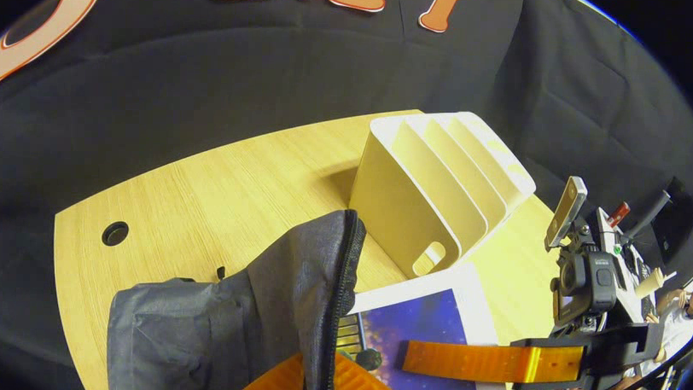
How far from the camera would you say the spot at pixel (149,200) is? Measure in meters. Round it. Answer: 0.43m.
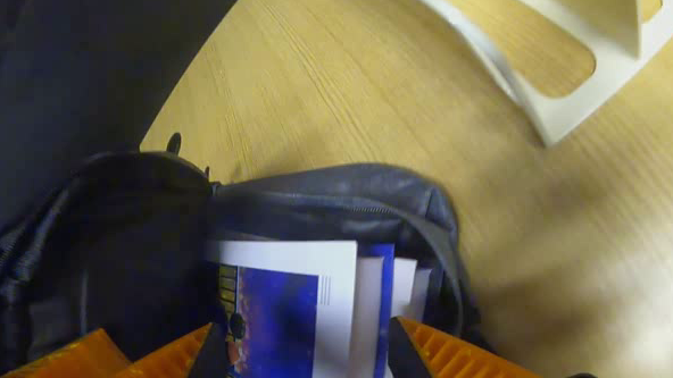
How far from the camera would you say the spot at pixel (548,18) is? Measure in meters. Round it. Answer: 0.20m.
